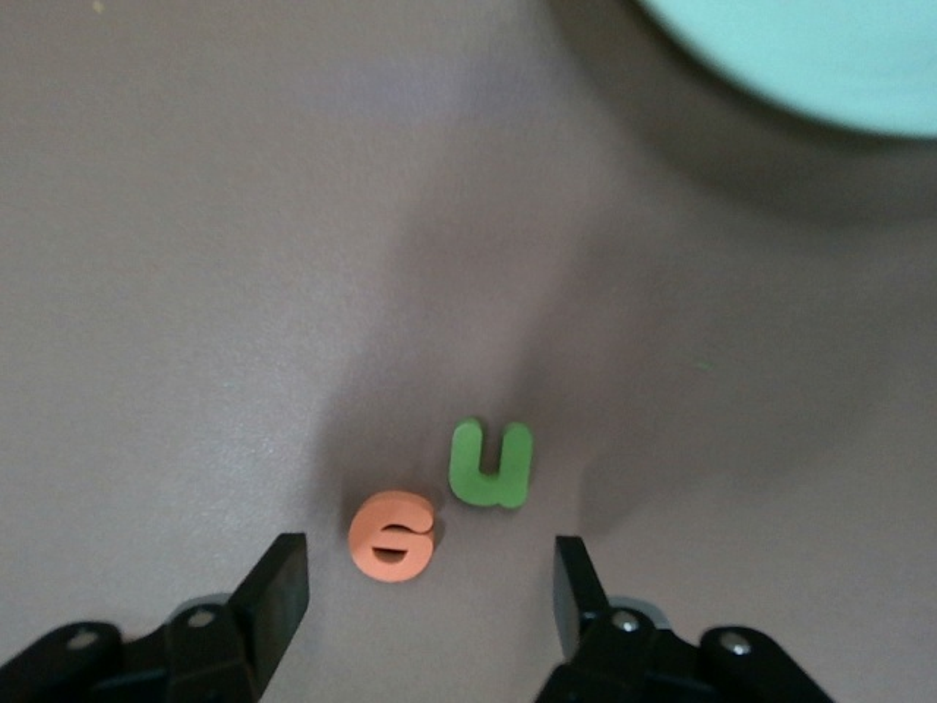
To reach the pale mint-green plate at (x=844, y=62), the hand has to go right.
